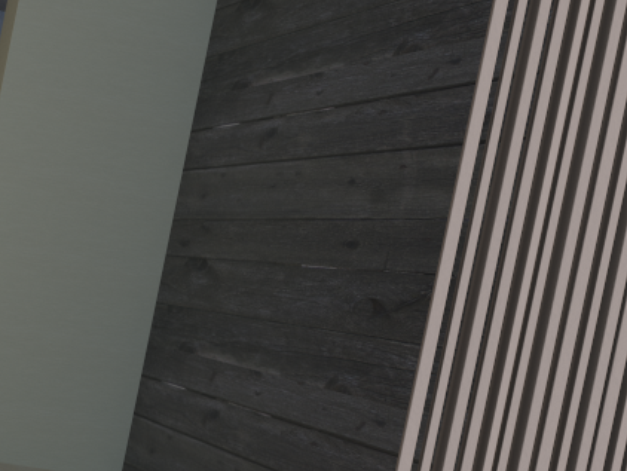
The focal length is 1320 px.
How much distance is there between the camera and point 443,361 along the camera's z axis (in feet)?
5.62

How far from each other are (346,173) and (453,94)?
55 centimetres

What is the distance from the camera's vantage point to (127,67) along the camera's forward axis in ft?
17.1

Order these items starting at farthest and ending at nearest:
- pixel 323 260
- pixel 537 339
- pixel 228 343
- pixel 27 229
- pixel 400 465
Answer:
1. pixel 27 229
2. pixel 228 343
3. pixel 323 260
4. pixel 537 339
5. pixel 400 465

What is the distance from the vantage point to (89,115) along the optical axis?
5139 millimetres

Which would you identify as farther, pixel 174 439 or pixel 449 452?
pixel 174 439

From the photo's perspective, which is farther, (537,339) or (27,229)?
(27,229)

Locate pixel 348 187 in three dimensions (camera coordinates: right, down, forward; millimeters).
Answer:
(102, -142, 4062)

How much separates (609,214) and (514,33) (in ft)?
0.92

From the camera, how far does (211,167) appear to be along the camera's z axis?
16.6ft

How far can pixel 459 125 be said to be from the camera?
360 cm

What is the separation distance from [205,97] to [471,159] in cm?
363

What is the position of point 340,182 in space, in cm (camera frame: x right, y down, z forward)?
(8, -16, 411)

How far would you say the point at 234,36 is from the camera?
5.14 metres

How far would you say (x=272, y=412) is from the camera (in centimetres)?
418

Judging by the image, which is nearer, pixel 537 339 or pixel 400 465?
pixel 400 465

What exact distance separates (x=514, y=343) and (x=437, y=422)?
150 millimetres

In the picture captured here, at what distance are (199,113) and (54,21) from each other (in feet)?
2.21

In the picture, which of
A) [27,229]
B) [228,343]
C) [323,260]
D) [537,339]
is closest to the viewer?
[537,339]

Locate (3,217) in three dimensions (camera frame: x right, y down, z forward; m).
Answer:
(-1.19, -0.07, 4.99)

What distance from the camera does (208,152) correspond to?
512 centimetres

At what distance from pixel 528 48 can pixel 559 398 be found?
46 cm

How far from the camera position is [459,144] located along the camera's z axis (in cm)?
358
